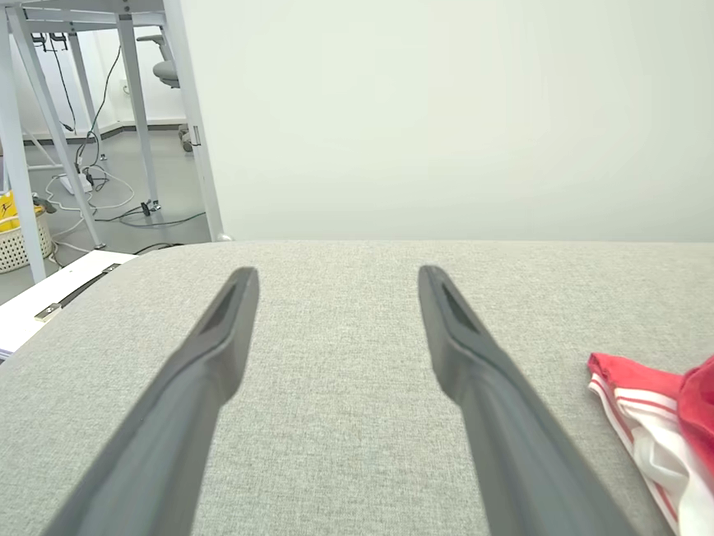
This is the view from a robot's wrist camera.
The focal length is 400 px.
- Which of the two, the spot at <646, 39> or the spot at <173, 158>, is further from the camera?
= spot at <173, 158>
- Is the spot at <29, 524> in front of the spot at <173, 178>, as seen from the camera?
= yes
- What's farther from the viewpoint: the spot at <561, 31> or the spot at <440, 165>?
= spot at <440, 165>
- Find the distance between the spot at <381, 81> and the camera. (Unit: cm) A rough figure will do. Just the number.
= 60
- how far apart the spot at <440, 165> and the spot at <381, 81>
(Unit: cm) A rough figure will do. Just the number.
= 16
